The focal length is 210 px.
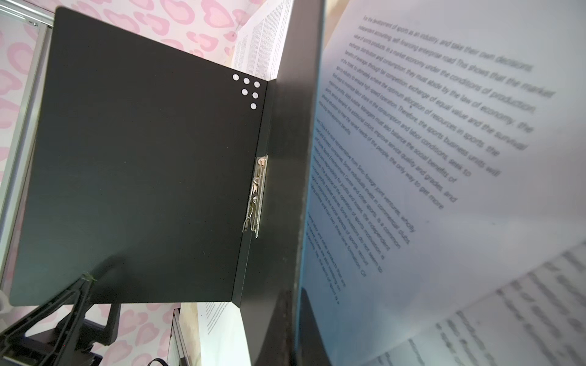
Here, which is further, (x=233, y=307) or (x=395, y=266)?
(x=233, y=307)

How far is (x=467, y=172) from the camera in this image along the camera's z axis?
103 mm

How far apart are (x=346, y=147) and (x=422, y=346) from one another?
0.126 metres

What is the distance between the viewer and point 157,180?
0.783ft

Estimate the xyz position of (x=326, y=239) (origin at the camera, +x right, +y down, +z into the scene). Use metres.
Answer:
(0.029, 0.044, 0.173)

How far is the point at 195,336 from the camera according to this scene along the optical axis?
0.446 metres

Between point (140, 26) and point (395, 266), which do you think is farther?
point (140, 26)

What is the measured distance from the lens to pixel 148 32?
549 millimetres

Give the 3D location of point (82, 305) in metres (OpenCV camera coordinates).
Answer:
(-0.215, 0.118, 0.211)

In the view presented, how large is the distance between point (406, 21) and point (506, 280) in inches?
6.03

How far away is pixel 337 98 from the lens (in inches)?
7.27

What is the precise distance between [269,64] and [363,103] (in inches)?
8.32

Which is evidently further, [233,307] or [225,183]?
[233,307]

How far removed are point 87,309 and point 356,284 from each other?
0.278 meters

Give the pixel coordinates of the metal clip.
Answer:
(255, 196)

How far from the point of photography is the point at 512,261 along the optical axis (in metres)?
0.086

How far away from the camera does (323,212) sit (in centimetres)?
17.8

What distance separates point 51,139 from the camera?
204 millimetres
